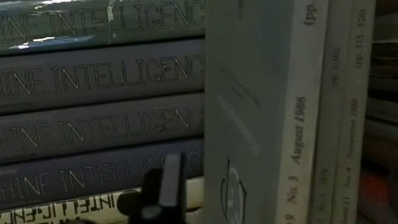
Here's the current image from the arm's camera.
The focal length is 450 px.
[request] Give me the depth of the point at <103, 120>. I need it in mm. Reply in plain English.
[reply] From the lens, the point at <103, 120> is about 357 mm away.
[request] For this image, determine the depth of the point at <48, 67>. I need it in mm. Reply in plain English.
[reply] Measured from the camera, the point at <48, 67> is 338 mm away.
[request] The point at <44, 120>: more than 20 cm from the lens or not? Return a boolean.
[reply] True
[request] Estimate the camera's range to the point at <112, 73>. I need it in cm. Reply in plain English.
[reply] From where the picture was taken, the point at <112, 73> is about 34.7 cm away.
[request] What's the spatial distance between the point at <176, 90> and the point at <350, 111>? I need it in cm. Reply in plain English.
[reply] The distance from the point at <176, 90> to the point at <350, 111> is 17.9 cm.
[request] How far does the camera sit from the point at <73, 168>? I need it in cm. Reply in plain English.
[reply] The depth of the point at <73, 168> is 36.2 cm.
